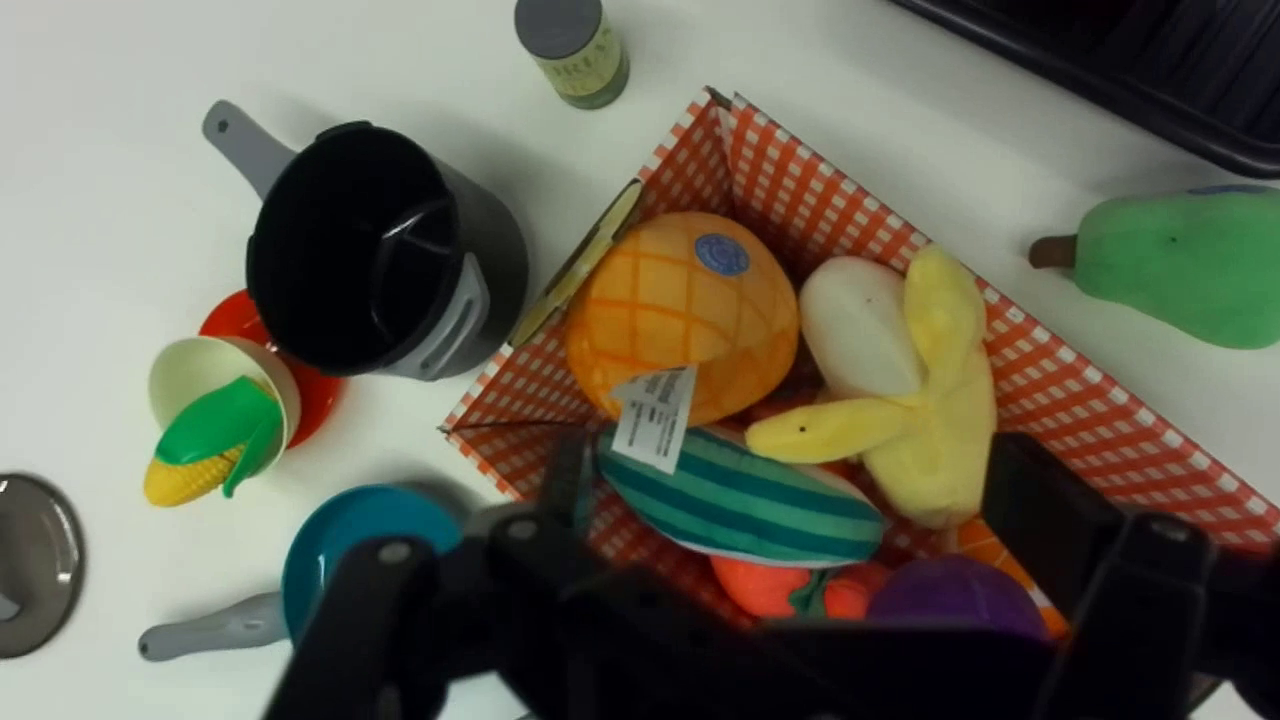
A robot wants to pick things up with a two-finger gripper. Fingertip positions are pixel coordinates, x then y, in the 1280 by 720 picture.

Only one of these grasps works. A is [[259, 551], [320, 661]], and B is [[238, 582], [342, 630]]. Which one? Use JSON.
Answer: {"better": "A", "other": "slips"}

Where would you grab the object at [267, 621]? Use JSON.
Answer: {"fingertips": [[273, 538], [311, 663]]}

